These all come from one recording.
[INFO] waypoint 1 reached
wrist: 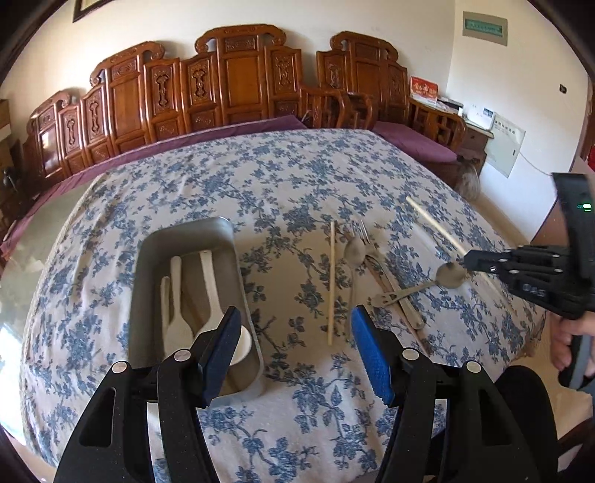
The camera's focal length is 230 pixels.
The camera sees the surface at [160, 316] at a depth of 23 centimeters.
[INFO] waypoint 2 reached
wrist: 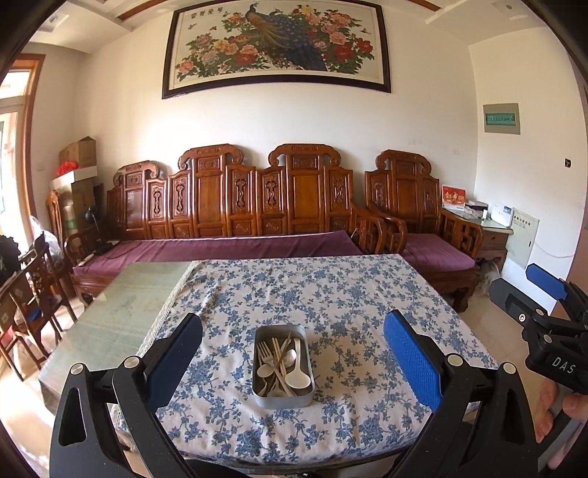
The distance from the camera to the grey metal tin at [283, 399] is 36 centimeters.
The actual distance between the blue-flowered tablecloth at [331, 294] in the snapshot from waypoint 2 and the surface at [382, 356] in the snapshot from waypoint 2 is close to 30 centimeters.
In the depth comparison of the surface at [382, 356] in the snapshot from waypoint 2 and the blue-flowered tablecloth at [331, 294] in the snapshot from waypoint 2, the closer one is the surface at [382, 356] in the snapshot from waypoint 2.
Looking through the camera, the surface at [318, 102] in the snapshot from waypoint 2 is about 141 centimeters away.
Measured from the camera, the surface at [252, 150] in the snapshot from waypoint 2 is 153 centimeters away.
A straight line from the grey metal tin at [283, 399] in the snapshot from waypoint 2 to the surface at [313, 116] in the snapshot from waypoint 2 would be 168 centimeters long.
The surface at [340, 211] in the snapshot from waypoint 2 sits 162 centimeters from the camera.
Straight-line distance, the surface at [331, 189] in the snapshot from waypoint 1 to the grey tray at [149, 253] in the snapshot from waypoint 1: 33 centimeters.
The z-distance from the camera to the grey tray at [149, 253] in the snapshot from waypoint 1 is 25 centimeters.
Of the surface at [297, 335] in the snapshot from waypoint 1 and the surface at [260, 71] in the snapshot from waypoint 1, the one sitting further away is the surface at [260, 71] in the snapshot from waypoint 1.
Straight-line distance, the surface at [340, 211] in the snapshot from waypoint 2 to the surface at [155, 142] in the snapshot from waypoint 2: 160 centimeters.
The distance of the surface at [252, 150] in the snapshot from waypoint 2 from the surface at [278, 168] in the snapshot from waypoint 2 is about 25 centimeters.
